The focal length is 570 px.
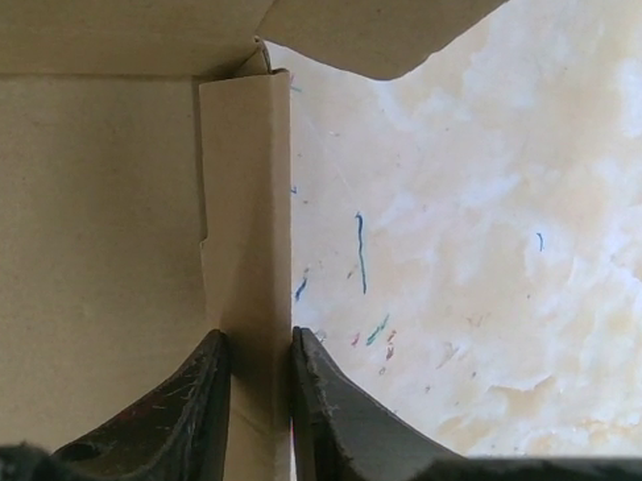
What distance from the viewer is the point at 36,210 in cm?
13.1

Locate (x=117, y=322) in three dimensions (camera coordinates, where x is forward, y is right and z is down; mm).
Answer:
(145, -53, 21)

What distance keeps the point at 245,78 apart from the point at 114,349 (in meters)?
0.08

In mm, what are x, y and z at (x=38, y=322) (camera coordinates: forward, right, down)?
(136, -71, 20)

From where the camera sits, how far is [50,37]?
11.1cm

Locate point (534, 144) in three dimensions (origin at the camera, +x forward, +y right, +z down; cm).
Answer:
(18.8, 6.7, -3.0)

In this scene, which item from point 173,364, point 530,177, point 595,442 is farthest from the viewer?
point 595,442

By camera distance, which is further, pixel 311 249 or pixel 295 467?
pixel 311 249

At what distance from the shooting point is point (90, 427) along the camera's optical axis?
0.15 metres

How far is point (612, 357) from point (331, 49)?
0.557 feet

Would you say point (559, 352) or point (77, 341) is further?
point (559, 352)

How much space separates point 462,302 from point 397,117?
0.209 ft

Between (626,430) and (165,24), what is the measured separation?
22.7 cm

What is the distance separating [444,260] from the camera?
18.3 centimetres

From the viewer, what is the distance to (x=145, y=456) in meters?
0.07

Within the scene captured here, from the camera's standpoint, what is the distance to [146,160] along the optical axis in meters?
0.14

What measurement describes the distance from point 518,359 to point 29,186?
0.16 meters

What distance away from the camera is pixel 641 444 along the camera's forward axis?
237 mm

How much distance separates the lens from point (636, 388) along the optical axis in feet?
0.75

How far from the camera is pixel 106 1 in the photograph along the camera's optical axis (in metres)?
0.10

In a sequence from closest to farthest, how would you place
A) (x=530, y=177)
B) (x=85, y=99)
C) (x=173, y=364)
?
1. (x=85, y=99)
2. (x=173, y=364)
3. (x=530, y=177)

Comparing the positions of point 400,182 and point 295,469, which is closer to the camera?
point 295,469
